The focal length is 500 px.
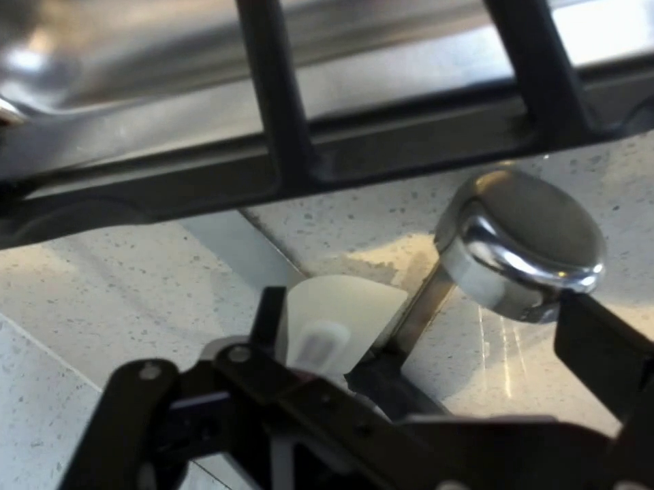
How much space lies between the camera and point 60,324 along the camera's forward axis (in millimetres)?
271

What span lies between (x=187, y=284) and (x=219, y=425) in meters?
0.138

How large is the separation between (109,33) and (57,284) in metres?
0.136

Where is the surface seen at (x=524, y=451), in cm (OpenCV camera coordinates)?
(3.4, 3.6, 8.7)

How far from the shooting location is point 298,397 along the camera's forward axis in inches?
3.60

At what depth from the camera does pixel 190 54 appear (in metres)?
0.162

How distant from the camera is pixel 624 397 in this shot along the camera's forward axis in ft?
0.404

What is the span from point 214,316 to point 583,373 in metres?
0.180

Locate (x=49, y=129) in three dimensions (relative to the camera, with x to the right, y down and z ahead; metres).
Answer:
(-0.095, -0.040, 0.170)

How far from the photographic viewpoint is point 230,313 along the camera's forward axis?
263 millimetres

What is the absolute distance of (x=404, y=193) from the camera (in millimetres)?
199

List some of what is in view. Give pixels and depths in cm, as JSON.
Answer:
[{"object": "translucent spatula", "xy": [347, 313], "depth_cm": 25.1}, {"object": "stove grate", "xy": [295, 162], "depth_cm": 13.0}, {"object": "silver measuring cup", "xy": [520, 246], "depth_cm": 16.0}]

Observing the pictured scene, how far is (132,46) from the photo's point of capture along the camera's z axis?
0.532 ft

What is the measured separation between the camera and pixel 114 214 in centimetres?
15.3

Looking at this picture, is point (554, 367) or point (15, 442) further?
point (554, 367)

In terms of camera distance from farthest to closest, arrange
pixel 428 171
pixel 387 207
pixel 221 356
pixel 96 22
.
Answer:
pixel 387 207
pixel 96 22
pixel 428 171
pixel 221 356

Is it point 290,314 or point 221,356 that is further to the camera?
point 290,314

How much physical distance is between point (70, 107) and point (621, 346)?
183mm
